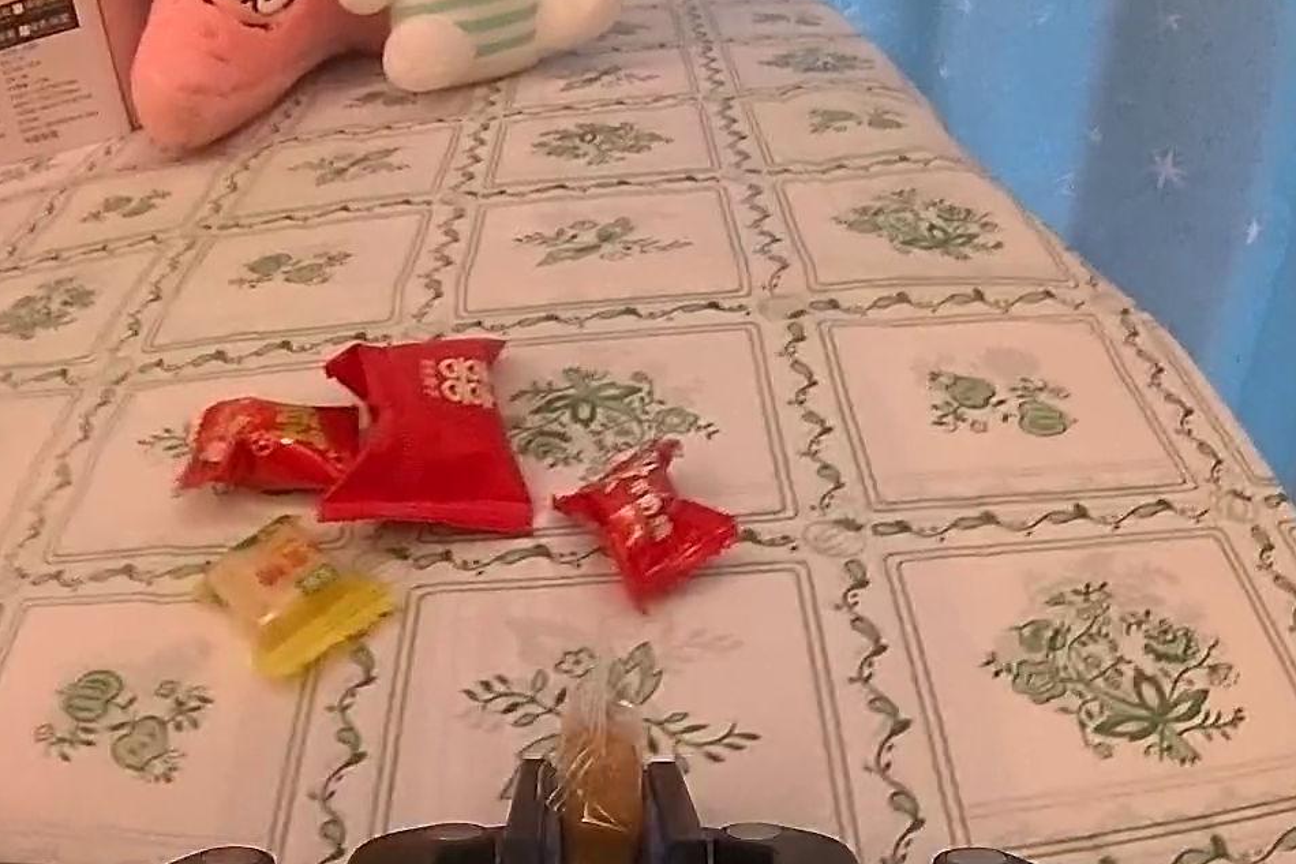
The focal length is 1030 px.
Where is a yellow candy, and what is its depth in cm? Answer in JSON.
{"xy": [284, 593], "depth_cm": 20.5}
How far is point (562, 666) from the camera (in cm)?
19.8
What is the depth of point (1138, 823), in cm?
15.9
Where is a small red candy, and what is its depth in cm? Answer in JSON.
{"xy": [655, 531], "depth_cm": 20.3}
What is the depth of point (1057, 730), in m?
0.176
